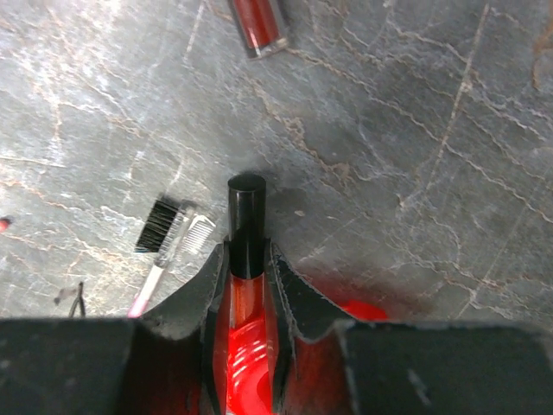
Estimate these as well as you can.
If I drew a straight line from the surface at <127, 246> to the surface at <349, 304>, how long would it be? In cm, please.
Looks like 9.8 cm.

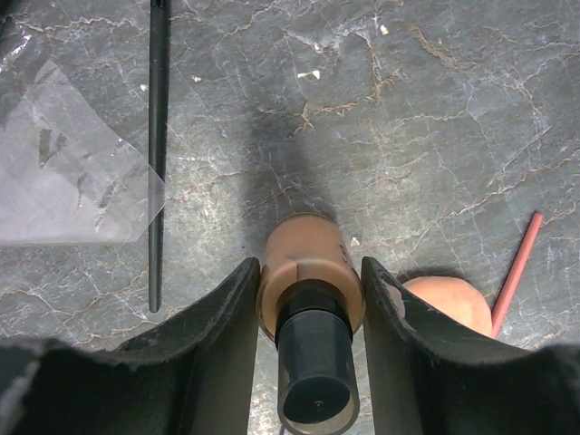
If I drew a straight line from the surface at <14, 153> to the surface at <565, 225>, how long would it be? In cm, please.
Looks like 24.5 cm.

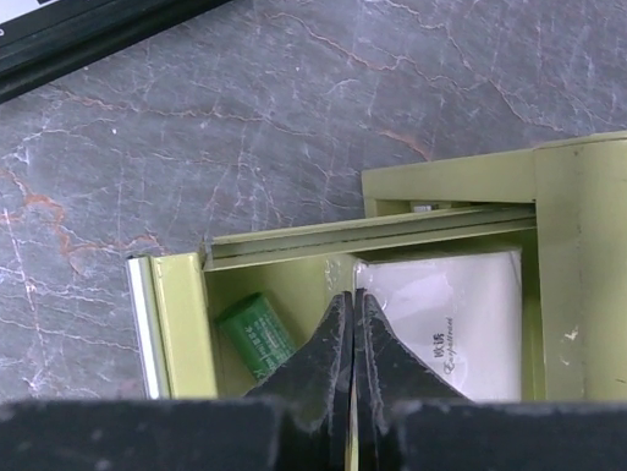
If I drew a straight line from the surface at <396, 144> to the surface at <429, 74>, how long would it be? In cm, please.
Looks like 4.4 cm.

